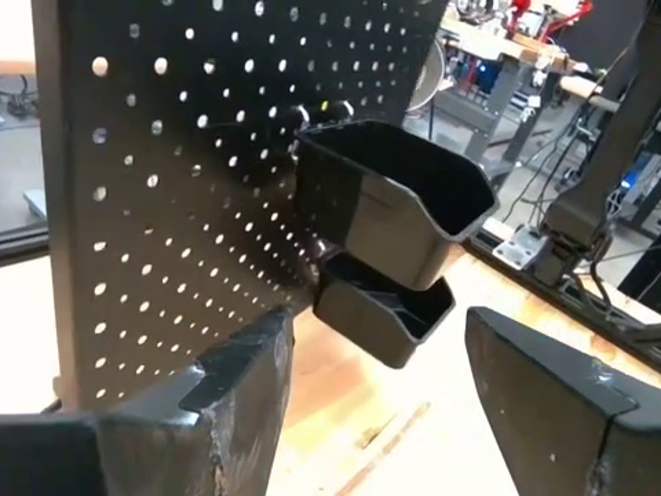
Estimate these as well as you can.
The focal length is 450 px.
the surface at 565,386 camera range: 7 centimeters
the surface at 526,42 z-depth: 213 centimeters
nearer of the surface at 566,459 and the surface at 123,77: the surface at 566,459
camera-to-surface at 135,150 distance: 21 centimeters
